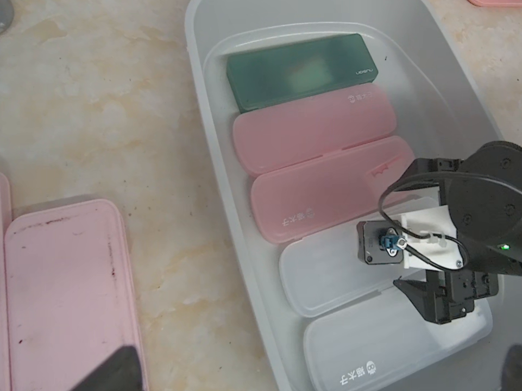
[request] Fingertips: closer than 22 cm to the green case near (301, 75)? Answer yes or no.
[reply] No.
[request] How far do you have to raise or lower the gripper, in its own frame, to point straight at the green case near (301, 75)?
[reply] Down 4.1 cm.
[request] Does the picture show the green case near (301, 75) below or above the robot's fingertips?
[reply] Above.
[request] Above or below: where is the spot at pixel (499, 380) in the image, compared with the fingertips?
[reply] Below.
